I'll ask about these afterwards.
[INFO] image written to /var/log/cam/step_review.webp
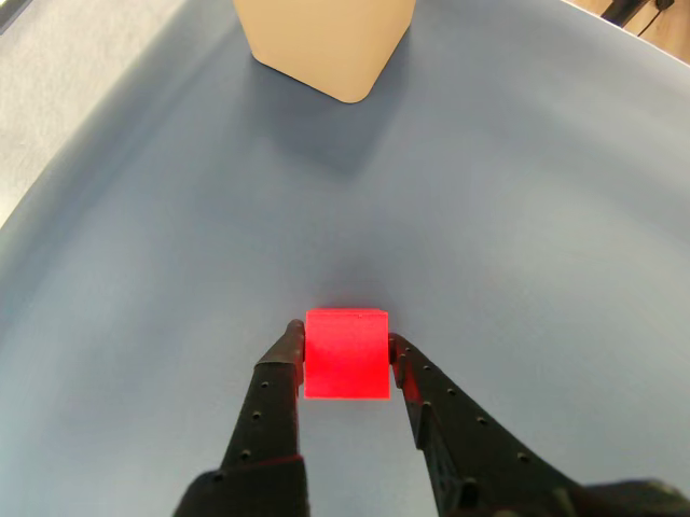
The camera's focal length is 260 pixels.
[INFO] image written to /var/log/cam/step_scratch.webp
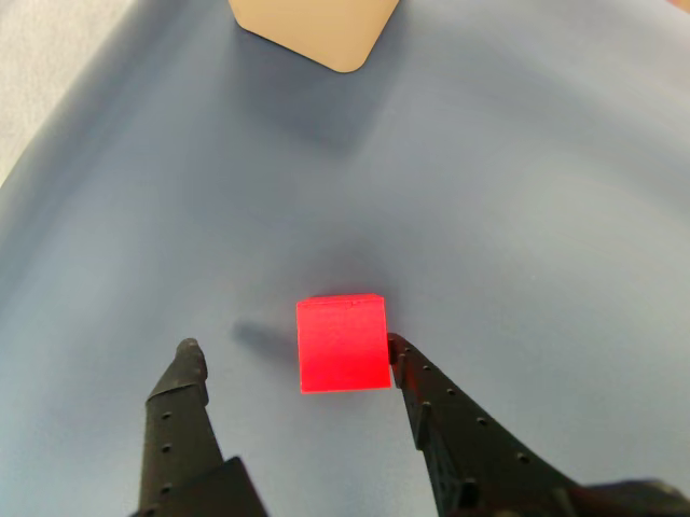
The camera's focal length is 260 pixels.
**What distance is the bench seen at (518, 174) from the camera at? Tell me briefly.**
14.7 cm or so.

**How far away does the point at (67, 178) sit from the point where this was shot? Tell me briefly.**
Approximately 13.9 cm.

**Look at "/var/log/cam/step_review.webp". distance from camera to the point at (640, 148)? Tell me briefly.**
Around 16.9 cm.

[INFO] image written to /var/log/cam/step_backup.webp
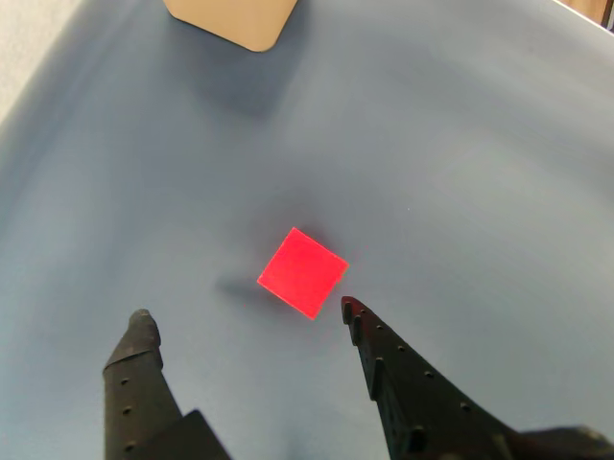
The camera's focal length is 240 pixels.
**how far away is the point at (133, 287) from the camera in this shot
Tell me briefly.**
It's roughly 14.6 cm from the lens.

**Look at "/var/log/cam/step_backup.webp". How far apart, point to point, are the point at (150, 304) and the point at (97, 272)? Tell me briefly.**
It's about 3.9 cm.

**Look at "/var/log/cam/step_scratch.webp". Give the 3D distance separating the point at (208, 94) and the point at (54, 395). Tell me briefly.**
Somewhere around 18.1 cm.

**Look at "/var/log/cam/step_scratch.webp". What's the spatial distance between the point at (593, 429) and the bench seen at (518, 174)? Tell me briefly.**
Roughly 14.8 cm in a straight line.

